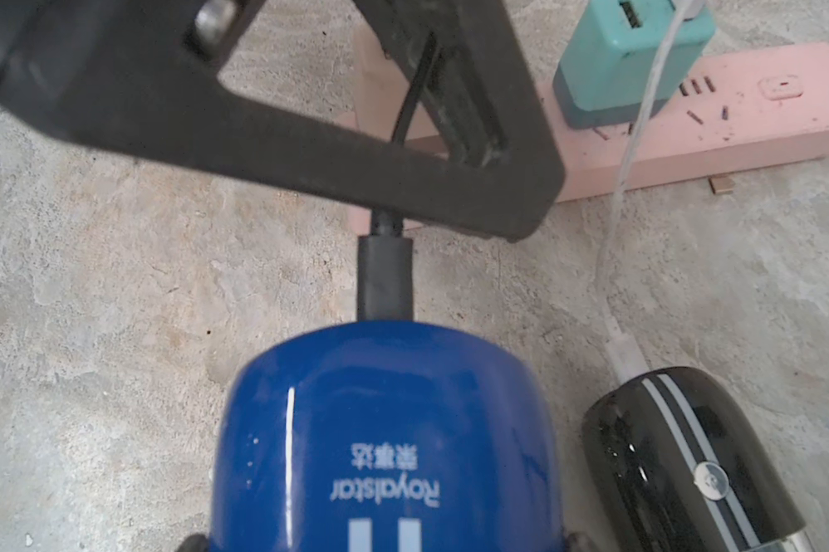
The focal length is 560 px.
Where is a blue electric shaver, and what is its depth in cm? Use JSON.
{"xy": [386, 487], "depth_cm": 7.5}
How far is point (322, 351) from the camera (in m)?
0.084
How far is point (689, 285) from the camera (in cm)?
23.5
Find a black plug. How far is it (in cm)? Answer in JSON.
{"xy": [386, 272], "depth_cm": 9.6}
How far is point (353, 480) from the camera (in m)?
0.076
